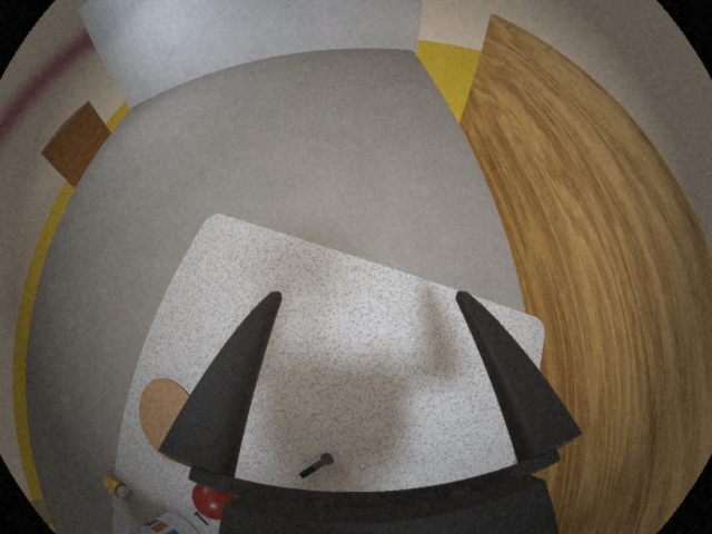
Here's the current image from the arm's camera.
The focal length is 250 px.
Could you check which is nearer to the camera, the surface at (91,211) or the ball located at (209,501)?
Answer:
the ball located at (209,501)
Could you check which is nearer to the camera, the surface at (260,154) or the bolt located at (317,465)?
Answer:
the bolt located at (317,465)
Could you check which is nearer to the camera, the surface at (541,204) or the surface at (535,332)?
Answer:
the surface at (535,332)
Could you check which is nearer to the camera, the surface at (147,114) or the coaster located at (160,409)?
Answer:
the coaster located at (160,409)
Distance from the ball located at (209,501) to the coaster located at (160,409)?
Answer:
My estimate is 10.2cm.
